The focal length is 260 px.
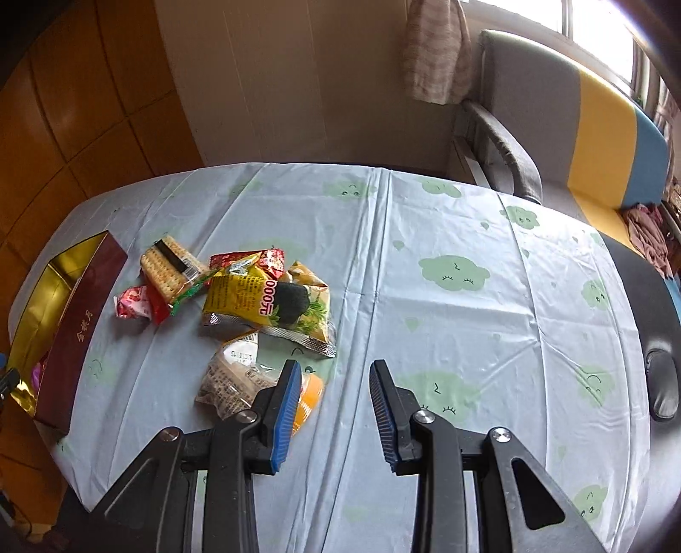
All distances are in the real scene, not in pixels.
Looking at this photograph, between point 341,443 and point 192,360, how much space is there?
0.140 meters

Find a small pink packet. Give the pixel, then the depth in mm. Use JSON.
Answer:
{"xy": [134, 302], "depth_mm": 215}

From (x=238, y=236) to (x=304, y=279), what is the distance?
5.00 inches

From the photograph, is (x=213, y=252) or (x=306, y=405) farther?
(x=213, y=252)

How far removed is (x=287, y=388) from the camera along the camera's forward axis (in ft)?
0.310

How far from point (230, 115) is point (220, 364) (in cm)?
142.5

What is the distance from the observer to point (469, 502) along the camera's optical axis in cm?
12.1

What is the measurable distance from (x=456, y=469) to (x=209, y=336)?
210mm

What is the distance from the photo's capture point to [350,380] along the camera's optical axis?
183 millimetres

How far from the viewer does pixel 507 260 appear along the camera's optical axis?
23.3 cm

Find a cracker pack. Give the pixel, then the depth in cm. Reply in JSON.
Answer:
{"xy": [168, 266], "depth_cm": 21.7}

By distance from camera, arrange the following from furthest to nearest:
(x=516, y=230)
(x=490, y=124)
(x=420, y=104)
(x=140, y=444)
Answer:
(x=420, y=104)
(x=490, y=124)
(x=516, y=230)
(x=140, y=444)

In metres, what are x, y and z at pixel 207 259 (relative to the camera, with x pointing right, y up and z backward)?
(-0.138, 0.041, -0.259)

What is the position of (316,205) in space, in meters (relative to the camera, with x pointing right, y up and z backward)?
(-0.021, 0.108, -0.295)

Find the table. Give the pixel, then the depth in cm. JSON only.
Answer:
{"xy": [468, 277], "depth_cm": 22.5}

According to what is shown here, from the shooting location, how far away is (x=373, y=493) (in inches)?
5.29

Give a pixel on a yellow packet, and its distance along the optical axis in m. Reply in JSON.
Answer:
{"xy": [268, 304], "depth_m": 0.191}

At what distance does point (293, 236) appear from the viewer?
0.879 ft

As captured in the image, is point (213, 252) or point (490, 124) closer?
point (213, 252)

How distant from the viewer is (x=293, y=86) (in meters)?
0.896

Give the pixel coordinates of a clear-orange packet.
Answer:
(238,383)

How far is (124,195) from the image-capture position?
0.435 meters
